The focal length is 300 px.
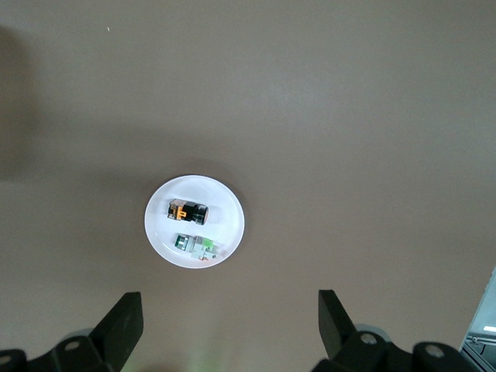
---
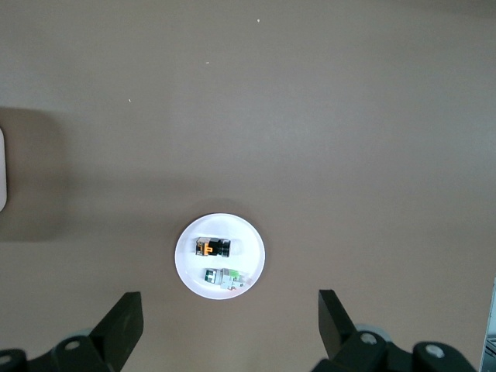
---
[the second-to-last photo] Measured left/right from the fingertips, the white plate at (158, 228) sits 15.6 centimeters left.
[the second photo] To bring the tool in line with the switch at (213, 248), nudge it left.
